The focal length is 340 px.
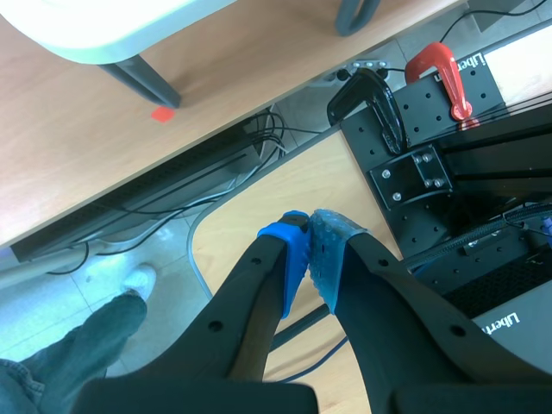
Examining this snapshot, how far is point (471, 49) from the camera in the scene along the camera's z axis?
3.634 ft

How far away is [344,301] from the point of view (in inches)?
4.26

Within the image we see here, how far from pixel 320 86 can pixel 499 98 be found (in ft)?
2.48

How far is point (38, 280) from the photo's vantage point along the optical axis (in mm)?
1108

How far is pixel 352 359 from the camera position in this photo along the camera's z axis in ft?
1.43

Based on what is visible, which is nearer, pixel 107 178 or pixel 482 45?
pixel 107 178

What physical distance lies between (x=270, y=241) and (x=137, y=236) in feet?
3.60

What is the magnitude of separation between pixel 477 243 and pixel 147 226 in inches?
37.49

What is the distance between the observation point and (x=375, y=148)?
1.335ft

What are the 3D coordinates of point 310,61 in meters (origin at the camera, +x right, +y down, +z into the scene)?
(0.040, -0.189, 0.418)

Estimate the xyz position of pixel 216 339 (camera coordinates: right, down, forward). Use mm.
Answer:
(-12, 24, 66)

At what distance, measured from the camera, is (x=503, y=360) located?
0.06 metres

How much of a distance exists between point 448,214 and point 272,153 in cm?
61.4

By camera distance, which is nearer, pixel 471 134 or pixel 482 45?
pixel 471 134

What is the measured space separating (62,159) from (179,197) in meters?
0.32

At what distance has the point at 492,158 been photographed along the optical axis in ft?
0.91

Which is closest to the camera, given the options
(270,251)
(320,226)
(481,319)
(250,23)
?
(270,251)

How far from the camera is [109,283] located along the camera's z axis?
1116mm

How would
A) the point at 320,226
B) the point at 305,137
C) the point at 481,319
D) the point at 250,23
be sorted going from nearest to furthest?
the point at 320,226 < the point at 481,319 < the point at 250,23 < the point at 305,137

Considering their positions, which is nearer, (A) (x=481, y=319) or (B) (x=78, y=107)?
(A) (x=481, y=319)

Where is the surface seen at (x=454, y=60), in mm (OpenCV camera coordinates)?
(200, -176, 384)

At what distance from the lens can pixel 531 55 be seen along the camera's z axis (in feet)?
1.35

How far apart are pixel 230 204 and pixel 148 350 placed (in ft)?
3.09
